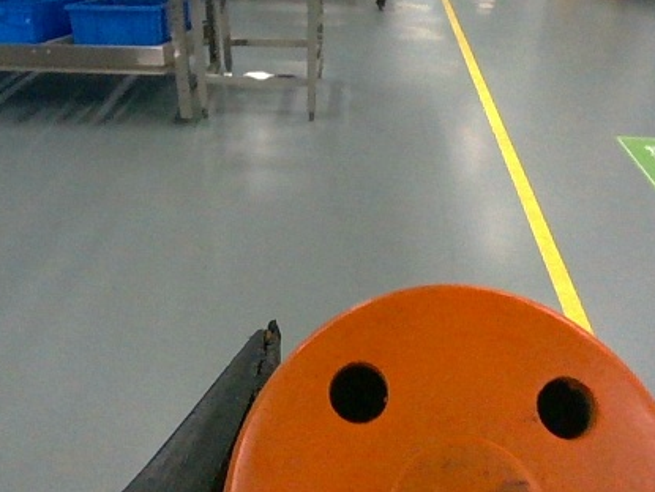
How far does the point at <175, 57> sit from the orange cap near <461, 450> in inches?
104.5
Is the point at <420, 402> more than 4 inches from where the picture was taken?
no
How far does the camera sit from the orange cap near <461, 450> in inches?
2.6
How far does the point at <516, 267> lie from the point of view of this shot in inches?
73.1
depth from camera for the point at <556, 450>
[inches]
2.6
